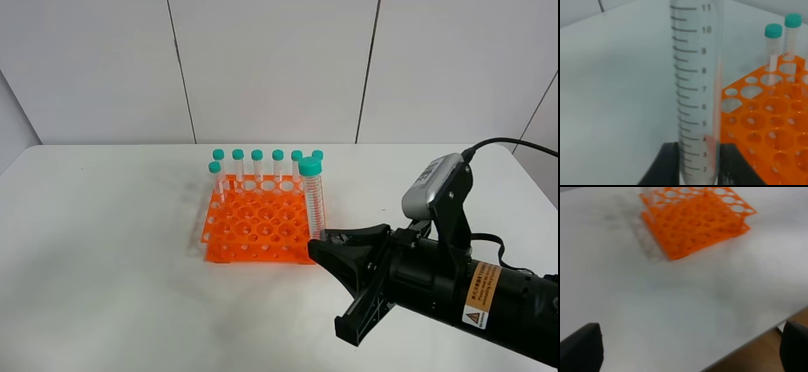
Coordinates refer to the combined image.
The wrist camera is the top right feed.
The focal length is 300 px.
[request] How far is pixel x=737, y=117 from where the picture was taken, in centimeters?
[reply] ~34.4 centimeters
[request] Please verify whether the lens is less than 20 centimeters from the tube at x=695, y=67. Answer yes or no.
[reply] Yes
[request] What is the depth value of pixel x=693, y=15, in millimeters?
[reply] ~91 millimeters
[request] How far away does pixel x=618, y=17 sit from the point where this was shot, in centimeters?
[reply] ~71.4 centimeters
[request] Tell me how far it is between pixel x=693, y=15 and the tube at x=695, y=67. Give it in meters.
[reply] ~0.016 meters
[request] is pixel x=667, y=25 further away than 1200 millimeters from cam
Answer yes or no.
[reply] No
